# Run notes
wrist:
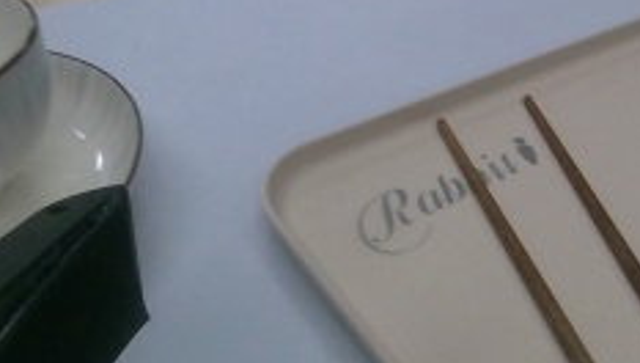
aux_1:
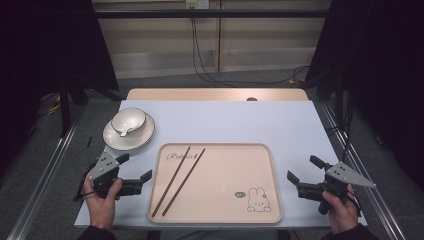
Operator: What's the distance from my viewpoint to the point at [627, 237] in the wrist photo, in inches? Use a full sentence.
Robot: From the look of it, the point at [627, 237] in the wrist photo is 9.1 inches from the camera.
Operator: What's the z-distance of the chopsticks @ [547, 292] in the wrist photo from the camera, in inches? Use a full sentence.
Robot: Relative to the camera, the chopsticks @ [547, 292] in the wrist photo sits at a depth of 8.2 inches.
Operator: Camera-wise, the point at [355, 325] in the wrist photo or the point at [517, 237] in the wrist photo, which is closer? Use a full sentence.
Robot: In the comparison between the point at [355, 325] in the wrist photo and the point at [517, 237] in the wrist photo, the closer to the camera is the point at [355, 325] in the wrist photo.
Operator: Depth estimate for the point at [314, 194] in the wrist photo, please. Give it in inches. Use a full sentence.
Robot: Relative to the camera, the point at [314, 194] in the wrist photo sits at a depth of 10.0 inches.
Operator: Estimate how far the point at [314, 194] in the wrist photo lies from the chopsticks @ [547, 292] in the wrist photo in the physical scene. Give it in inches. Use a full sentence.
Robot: The actual distance between the chopsticks @ [547, 292] in the wrist photo and the point at [314, 194] in the wrist photo is close to 4.0 inches.
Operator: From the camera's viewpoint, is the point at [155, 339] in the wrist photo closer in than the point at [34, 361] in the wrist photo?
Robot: No
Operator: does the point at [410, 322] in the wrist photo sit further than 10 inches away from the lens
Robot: No
